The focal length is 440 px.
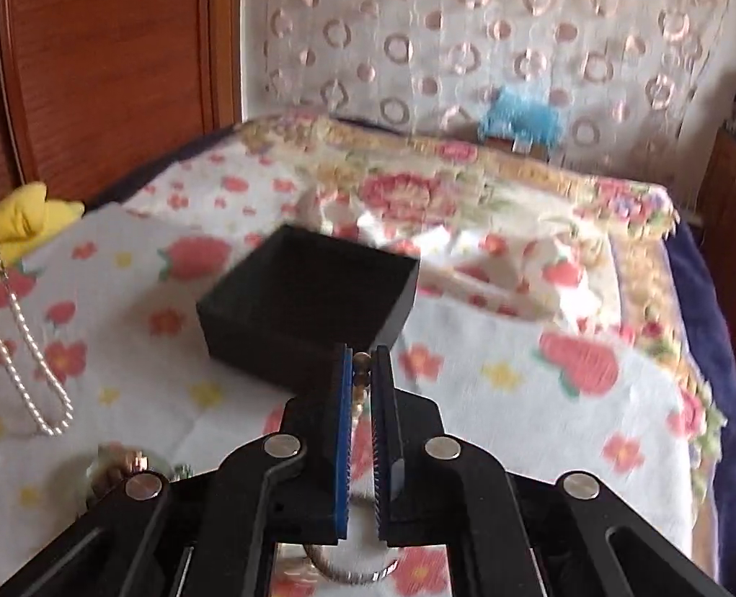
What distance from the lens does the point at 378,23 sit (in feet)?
5.879

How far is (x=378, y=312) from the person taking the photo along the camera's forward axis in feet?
1.240

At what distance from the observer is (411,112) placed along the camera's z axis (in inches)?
79.65

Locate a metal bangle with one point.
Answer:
(357, 575)

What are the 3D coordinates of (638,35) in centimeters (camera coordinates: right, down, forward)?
(118.9, -109.6, 140.5)

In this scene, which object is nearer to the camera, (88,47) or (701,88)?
(88,47)

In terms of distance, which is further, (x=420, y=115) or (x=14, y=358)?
(x=420, y=115)

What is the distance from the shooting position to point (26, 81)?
0.654 meters

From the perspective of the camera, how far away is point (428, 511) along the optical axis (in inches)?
2.84

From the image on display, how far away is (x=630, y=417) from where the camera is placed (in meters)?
0.301

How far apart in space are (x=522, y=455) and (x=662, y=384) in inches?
6.31

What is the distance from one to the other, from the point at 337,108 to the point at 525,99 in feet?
3.123

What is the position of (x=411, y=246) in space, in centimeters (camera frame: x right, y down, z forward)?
(9.0, -10.7, 91.7)

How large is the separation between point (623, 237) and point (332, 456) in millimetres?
1210

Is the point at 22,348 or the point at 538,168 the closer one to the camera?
the point at 22,348

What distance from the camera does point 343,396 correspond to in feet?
0.319

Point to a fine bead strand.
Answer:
(360, 366)

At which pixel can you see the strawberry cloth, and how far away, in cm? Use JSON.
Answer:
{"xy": [544, 413], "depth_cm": 30.7}

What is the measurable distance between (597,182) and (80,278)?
1.373 meters

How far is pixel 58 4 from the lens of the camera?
637 millimetres
